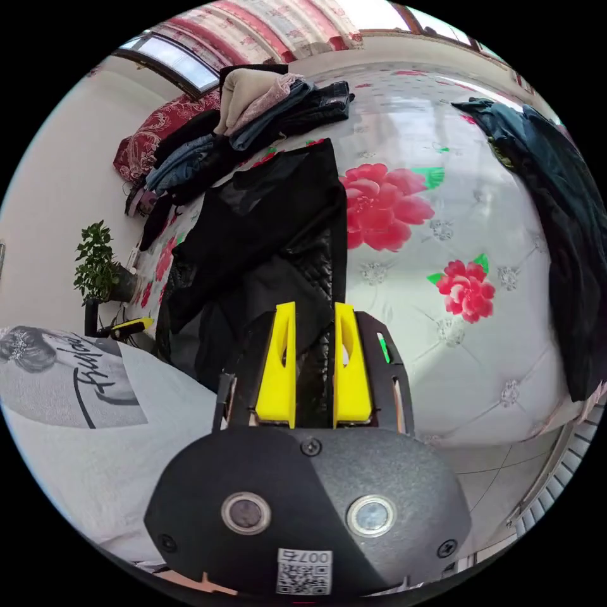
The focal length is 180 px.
Operator: Who is nearer to the camera, the point at (x=446, y=286) or the point at (x=412, y=248)? Answer in a sentence.
Robot: The point at (x=446, y=286) is closer.
Operator: Give me the direct distance from the bed at (x=442, y=317) to the point at (x=302, y=176). Use cm. Tell me briefly.
Robot: 40.4 cm or so.
Operator: Can you measure the point at (x=188, y=305) to the point at (x=289, y=178), in cm? Tell me briefly.
Robot: About 41.5 cm.
